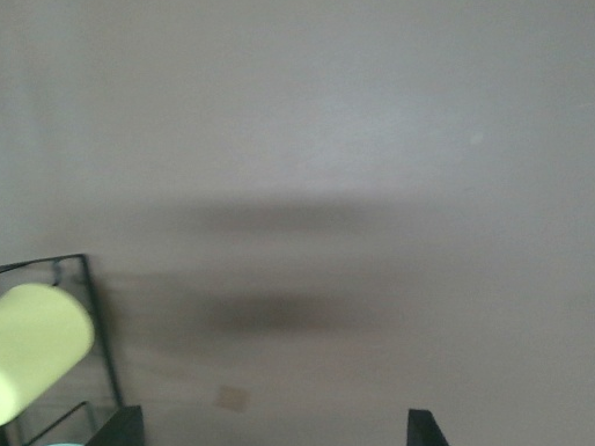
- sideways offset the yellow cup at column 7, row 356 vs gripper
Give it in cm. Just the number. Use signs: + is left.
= 17.2
